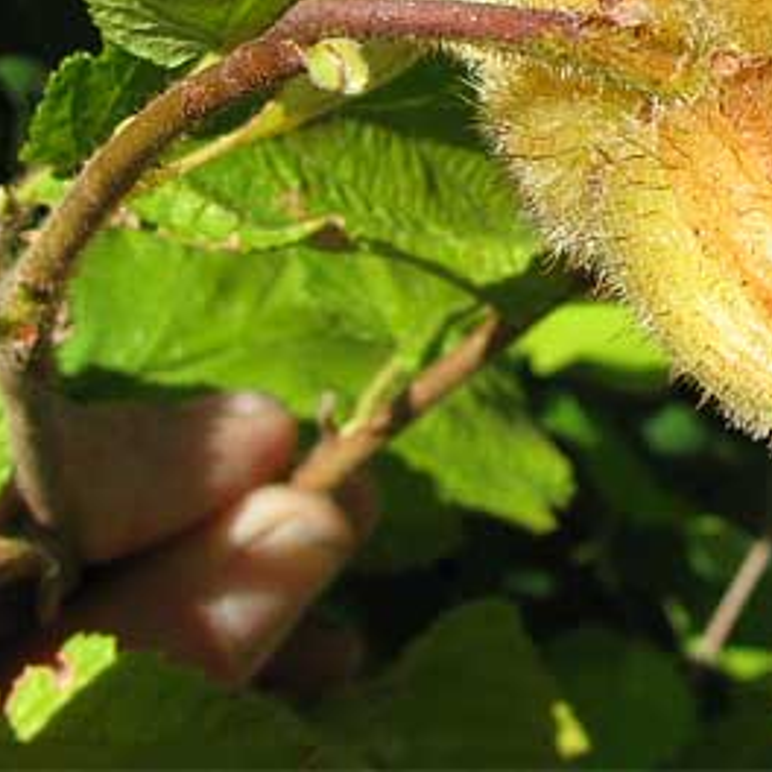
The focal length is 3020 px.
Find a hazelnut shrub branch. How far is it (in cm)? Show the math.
Location: (171, 124)
Edges: (7, 405), (574, 13)
Size in pixels = sqrt((574 - 7)^2 + (405 - 13)^2) = 689 px
Physical size ≈ 6.2 cm
Depth = focal length * physical size / size in pixels = 3020 * 6.2 / 689 = 27.2 cm
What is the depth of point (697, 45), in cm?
24.9
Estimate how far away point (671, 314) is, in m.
0.24
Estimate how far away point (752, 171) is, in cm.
23.8
